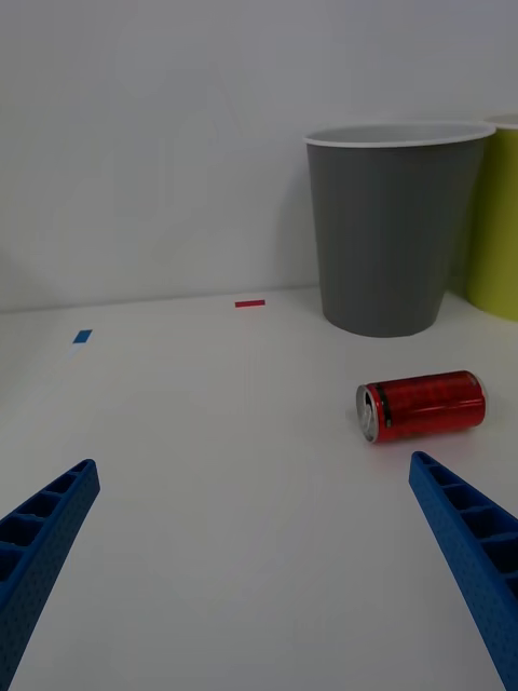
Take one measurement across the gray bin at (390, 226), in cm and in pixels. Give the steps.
True size ≈ 28.2 cm
Opposite edges: (399, 123), (409, 334)
Apparent size = √((409 − 399)² + (334 − 123)²) = 211 px
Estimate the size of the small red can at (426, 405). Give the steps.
True size ≈ 10.9 cm
Opposite edges: (357, 416), (484, 397)
Apparent size = √((484 − 357)² + (416 − 397)²) = 128 px
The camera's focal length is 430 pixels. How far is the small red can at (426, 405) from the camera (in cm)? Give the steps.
Depth = focal length × true size / apparent size = 430 × 10.9 / 128 = 36.6 cm
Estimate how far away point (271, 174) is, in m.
0.592
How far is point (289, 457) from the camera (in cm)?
37.3
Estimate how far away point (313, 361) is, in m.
0.503
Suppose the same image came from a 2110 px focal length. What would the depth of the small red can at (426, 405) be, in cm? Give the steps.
Depth = focal length × true size / apparent size = 2110 × 10.9 / 128 = 179.7 cm
